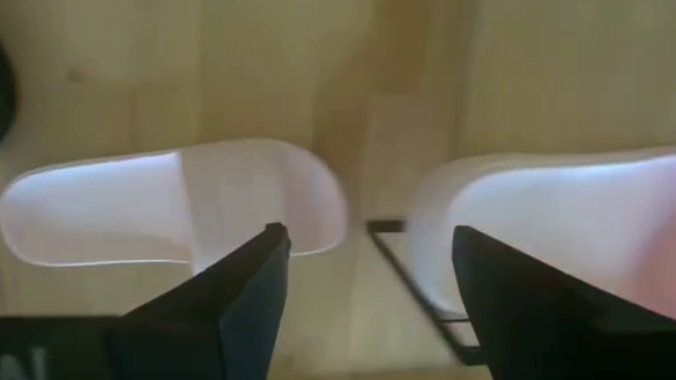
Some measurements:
> Please verify whether the lens is less than 47 cm from the spot at pixel (599, 6). (yes/no)
Yes.
> From where this photo was taken, how far away is the spot at pixel (342, 307), in centimeters? Just the number.
36.0
> In the actual world, the spot at pixel (267, 198) is how far from the spot at pixel (342, 307), in centimeters? Just the number.
12.8
> depth from camera for the spot at pixel (353, 338)
(Unit: centimeters) Just the number.
36.8
> depth from camera for the spot at pixel (497, 99)
(Unit: centimeters) Just the number.
34.4
> What's the z-distance of the spot at pixel (117, 125) from the camera, in centimeters? Just the number.
29.5
> Report the depth value at the spot at pixel (377, 138). (Unit: centimeters) Just the number.
33.3
